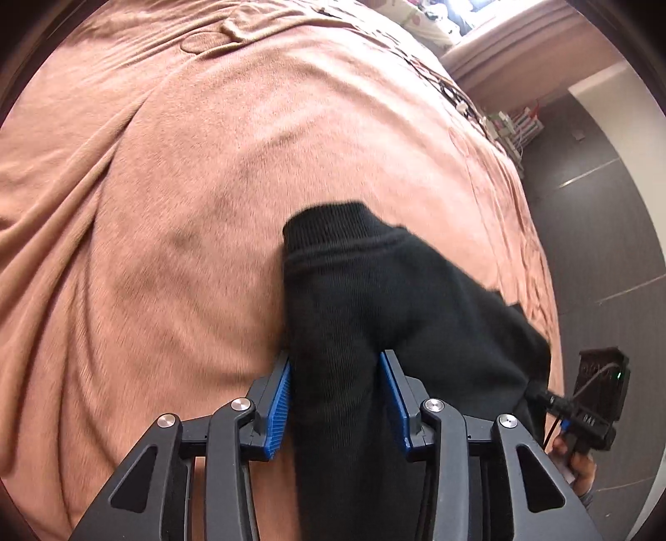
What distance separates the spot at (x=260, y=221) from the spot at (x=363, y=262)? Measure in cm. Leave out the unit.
5.6
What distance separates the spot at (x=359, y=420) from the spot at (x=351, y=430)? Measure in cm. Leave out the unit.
0.6
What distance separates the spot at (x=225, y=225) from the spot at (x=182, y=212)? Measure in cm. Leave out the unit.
2.3
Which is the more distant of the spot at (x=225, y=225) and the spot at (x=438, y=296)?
spot at (x=438, y=296)
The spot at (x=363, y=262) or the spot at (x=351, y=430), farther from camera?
spot at (x=363, y=262)
